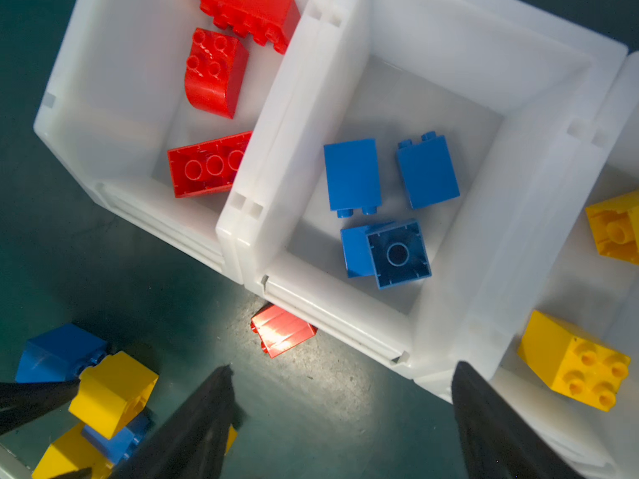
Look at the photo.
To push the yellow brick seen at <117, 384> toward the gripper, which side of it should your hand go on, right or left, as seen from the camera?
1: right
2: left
2
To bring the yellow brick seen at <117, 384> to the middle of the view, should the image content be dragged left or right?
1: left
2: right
2
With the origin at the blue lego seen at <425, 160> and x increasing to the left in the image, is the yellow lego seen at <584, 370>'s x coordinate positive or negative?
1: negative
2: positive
1
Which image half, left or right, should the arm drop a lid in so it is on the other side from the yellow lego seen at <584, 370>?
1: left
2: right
1
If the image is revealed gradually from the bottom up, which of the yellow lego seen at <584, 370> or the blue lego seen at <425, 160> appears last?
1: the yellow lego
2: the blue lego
2
